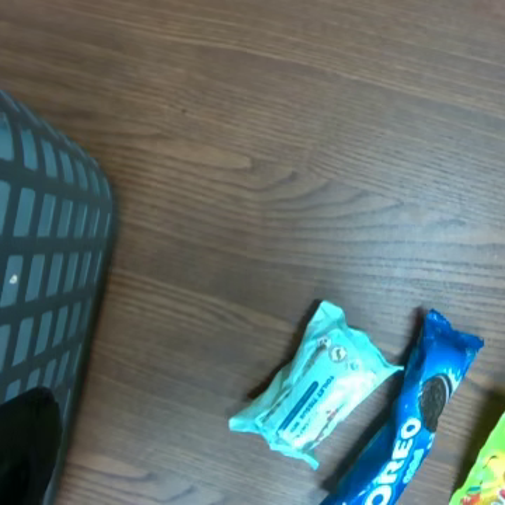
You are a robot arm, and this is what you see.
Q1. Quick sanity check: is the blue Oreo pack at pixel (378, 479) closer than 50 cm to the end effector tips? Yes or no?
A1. yes

